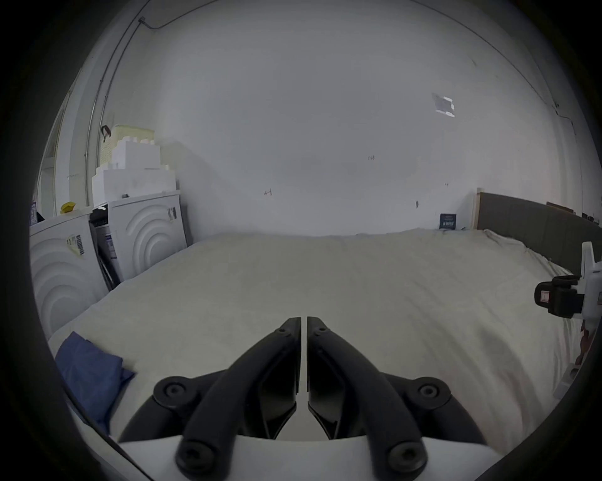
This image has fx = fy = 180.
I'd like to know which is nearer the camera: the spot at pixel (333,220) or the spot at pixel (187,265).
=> the spot at pixel (187,265)
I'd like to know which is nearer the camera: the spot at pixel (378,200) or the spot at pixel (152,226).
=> the spot at pixel (152,226)
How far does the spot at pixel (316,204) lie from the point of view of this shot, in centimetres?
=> 106.8 cm
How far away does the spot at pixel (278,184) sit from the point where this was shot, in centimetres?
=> 104.6 cm
